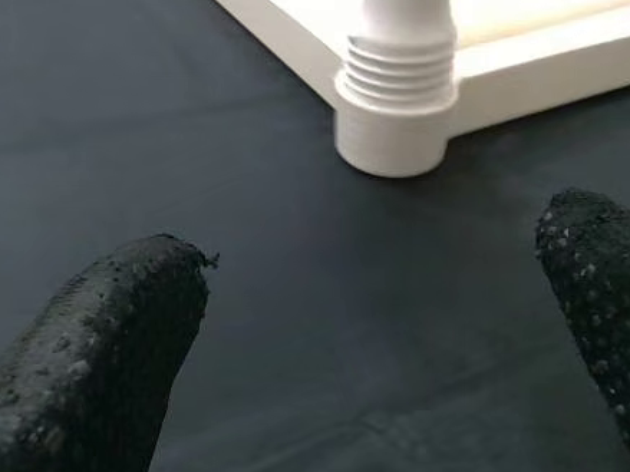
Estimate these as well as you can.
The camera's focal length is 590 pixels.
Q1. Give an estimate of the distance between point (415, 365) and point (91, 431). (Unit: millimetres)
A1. 121 millimetres

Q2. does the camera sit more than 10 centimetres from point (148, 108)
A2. yep

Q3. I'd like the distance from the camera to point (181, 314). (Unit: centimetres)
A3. 9 centimetres

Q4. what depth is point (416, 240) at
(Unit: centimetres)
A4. 21 centimetres

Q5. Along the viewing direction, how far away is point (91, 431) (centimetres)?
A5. 6 centimetres

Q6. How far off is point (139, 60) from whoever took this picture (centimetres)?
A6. 31 centimetres

